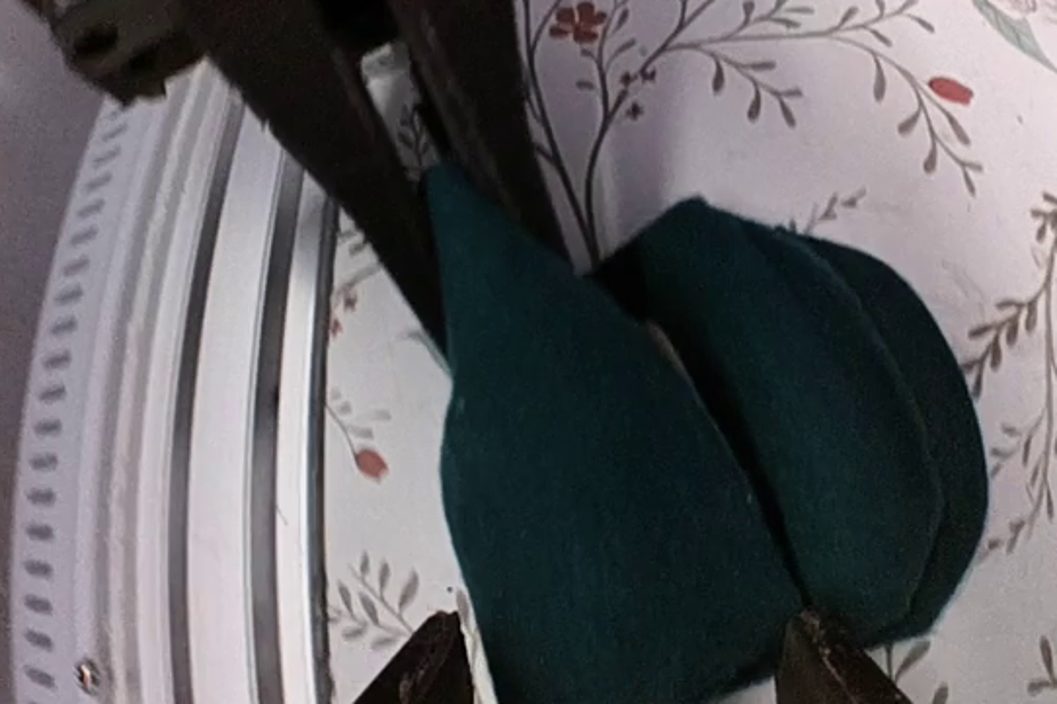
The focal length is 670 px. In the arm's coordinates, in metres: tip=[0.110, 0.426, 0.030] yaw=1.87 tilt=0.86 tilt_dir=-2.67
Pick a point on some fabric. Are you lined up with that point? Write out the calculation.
Fabric: pixel (628, 584)
Where the gripper would land, going straight down: (626, 641)
Gap right in the image: about 0.004 m
Gap up in the image: about 0.009 m
Image right, in the arm's axes = (cos(yaw), sin(yaw)) = (cos(1.87), sin(1.87)) = (-0.295, 0.956)
Image up, in the arm's axes = (-sin(yaw), cos(yaw)) = (-0.956, -0.295)
Move = gap right * image right + gap up * image up = 0.004 * (-0.295, 0.956) + 0.009 * (-0.956, -0.295) = (-0.010, 0.001) m
New position = tip + move = (0.110, 0.426) + (-0.010, 0.001) = (0.100, 0.427) m
Distance to move = sqrt((-0.010)^2 + 0.001^2) = 0.010 m
Lined up (within 0.02 m)? 0.010 < 0.02, so yes
